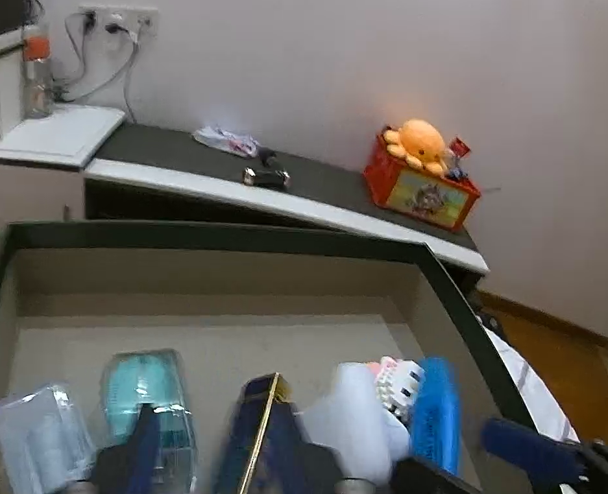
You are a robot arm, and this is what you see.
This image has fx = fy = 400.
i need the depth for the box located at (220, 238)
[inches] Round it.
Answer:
9 inches.
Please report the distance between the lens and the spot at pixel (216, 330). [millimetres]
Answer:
232 millimetres.
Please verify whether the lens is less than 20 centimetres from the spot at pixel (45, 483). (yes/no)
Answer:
Yes.
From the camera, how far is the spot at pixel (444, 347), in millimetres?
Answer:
262 millimetres.
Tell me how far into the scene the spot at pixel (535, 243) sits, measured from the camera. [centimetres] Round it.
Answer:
159 centimetres.
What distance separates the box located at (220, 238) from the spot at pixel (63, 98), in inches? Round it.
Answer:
48 inches.
